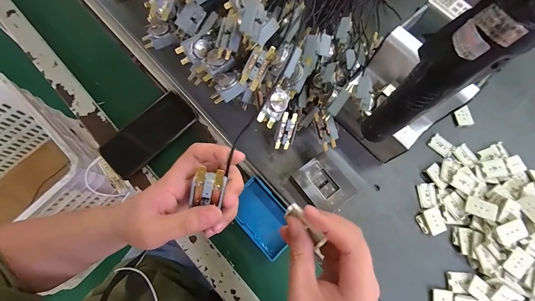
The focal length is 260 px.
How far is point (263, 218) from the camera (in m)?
0.41
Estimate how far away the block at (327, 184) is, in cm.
40.1
